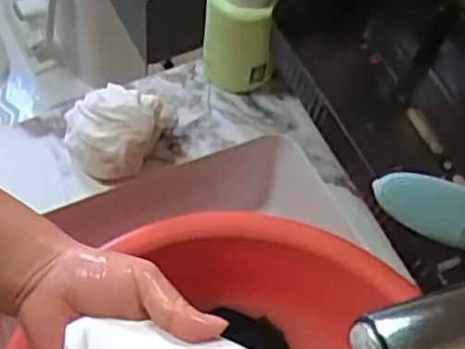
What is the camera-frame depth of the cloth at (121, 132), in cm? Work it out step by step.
Edge pixels: (64, 114), (166, 115)
Actual size across the view ≈ 8.6 cm
Size in pixels = √((166 - 64)² + (115 - 114)²) = 102 px
Focal length ≈ 700 px
Distance = focal length · actual size / size in pixels = 700 · 8.6 / 102 = 59.0 cm
